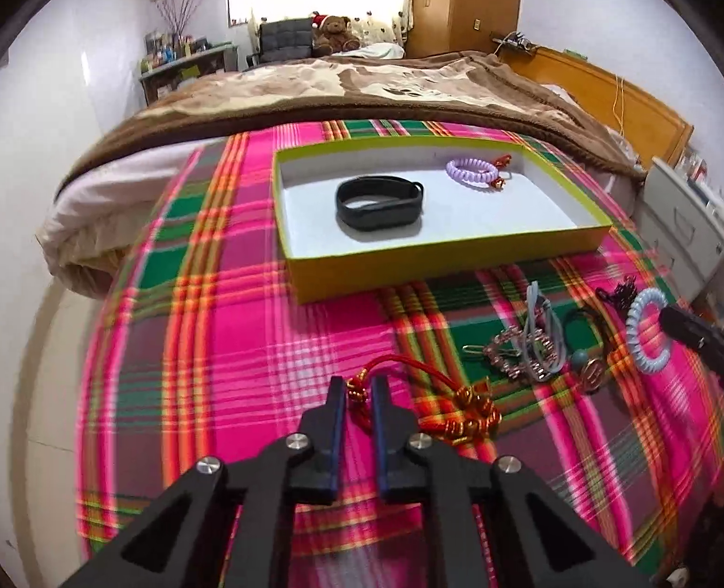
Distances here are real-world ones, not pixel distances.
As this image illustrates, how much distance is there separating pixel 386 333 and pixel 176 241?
6.93 inches

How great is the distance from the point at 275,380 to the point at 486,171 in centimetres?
27.9

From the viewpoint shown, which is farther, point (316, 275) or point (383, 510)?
point (316, 275)

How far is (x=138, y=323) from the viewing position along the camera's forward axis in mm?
145

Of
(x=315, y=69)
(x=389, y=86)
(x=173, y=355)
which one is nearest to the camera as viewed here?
(x=173, y=355)

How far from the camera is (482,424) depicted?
12.0 cm

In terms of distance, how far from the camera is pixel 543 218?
231 millimetres

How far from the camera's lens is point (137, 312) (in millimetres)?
150

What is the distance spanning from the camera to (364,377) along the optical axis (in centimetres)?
13.3

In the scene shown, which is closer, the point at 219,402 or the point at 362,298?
the point at 219,402

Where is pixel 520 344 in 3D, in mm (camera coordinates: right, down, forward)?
(85, 26, 138)

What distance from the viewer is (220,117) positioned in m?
0.430

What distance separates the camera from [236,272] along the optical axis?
17.5 centimetres

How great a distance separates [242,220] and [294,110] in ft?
1.208

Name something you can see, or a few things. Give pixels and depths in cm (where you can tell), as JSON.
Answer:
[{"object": "black wristband", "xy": [380, 210], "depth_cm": 18.8}, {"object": "yellow-green tray", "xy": [432, 269], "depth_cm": 16.8}, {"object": "lilac spiral band", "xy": [472, 173]}]

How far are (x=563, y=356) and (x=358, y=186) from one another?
190 millimetres

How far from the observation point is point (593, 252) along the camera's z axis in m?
0.210

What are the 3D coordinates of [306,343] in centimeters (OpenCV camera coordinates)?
(-2.9, 2.5, 14.5)
